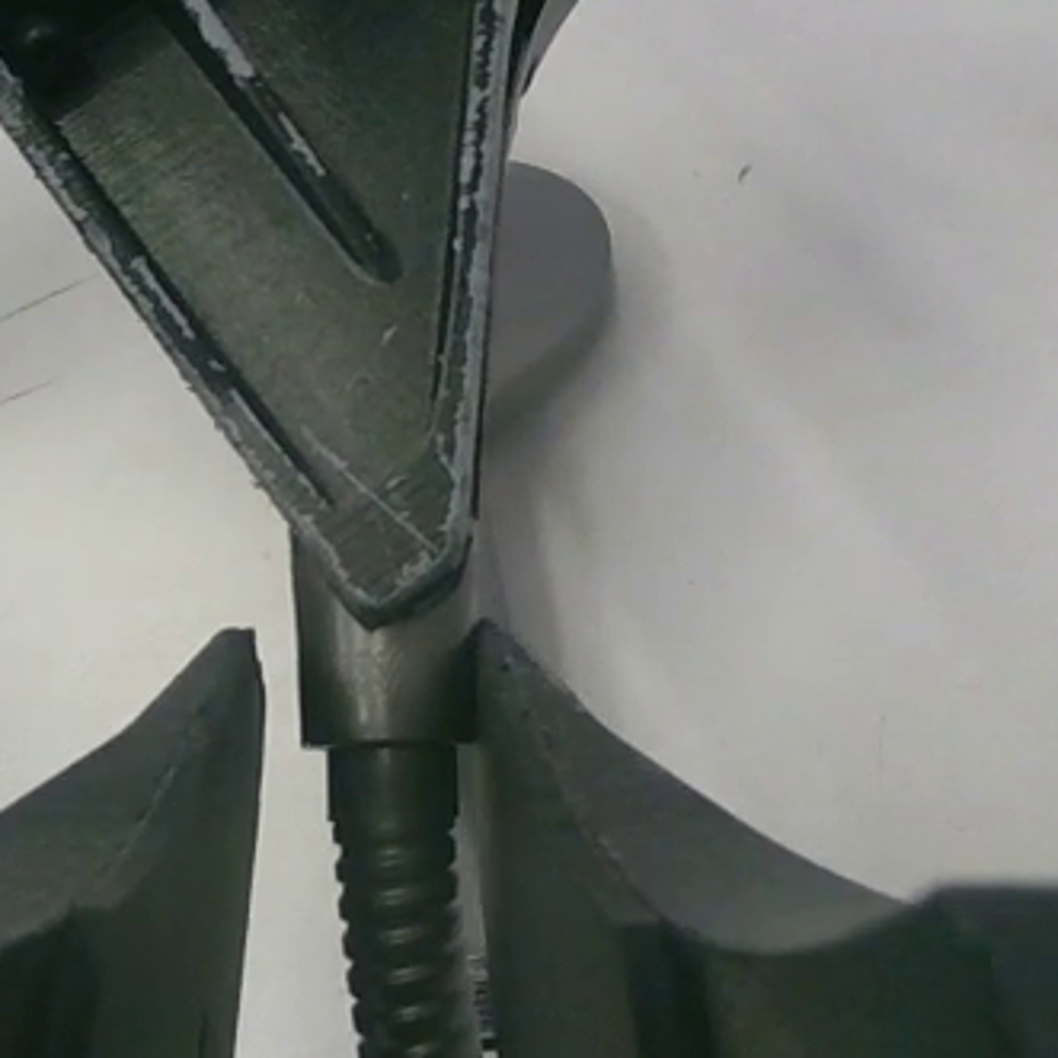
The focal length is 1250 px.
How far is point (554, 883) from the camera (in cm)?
7.7
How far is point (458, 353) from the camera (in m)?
0.119
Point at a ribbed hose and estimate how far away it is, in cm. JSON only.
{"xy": [388, 791], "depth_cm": 12.6}
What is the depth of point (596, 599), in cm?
28.8
